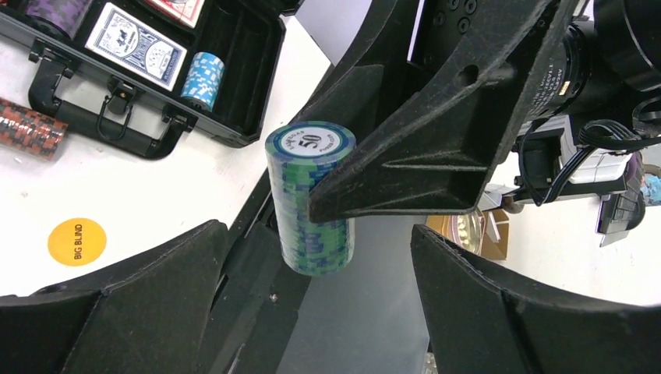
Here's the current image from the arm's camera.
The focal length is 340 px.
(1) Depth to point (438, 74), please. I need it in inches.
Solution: 5.0in.
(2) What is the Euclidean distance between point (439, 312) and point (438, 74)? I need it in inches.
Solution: 3.4in.
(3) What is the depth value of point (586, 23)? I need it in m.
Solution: 0.177m.
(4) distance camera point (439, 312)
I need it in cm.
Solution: 10.8cm.
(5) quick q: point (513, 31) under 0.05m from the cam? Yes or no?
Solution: No.
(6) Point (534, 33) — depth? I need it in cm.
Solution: 11.8cm.
